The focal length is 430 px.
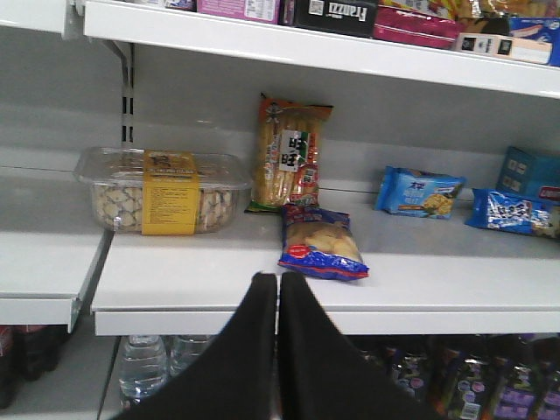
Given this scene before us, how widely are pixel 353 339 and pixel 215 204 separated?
0.32 m

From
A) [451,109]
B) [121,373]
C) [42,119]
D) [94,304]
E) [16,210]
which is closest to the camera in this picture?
[94,304]

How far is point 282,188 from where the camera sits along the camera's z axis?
2.453 ft

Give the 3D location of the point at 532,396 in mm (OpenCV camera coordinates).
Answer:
(420, 331, 714)

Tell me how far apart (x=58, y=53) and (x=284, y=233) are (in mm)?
459

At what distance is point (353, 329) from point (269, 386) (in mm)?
478

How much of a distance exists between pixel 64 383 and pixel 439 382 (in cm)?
61.9

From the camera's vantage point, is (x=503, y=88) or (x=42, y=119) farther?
(x=42, y=119)

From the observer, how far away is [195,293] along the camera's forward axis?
1.639 feet

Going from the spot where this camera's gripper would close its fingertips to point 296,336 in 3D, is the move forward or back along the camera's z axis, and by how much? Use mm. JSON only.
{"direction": "back", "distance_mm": 37}

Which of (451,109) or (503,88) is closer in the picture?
(503,88)

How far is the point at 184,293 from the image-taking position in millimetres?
497

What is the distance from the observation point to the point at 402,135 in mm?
860

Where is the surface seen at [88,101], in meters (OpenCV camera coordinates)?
(-0.316, -0.158, 0.725)

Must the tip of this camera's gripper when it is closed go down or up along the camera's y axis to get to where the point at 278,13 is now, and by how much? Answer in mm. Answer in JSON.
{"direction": "up", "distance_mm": 227}

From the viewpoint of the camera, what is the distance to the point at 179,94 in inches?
29.41

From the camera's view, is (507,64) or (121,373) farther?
(121,373)

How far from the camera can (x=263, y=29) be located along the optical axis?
0.38 meters

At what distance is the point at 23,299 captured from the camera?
0.46 m

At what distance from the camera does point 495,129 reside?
2.949 ft

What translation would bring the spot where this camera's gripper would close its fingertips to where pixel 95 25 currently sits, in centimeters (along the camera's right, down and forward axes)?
(-14.6, -16.7, 22.9)

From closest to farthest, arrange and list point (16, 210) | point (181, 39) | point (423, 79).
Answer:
point (181, 39) < point (423, 79) < point (16, 210)

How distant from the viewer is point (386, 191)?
32.20 inches

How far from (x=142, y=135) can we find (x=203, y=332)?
1.352 feet

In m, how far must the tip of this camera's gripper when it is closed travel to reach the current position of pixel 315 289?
0.43

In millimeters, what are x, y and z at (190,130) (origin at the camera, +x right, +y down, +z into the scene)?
(-157, -118, 774)

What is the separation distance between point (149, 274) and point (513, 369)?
1.990ft
